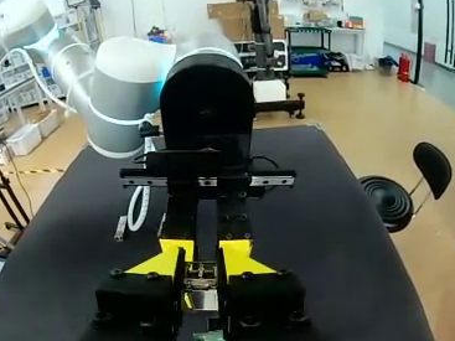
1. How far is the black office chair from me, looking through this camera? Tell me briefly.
The estimated depth of the black office chair from the camera is 87.7 centimetres.
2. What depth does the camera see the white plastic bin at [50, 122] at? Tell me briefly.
In camera coordinates, the white plastic bin at [50, 122] has a depth of 289.9 centimetres.
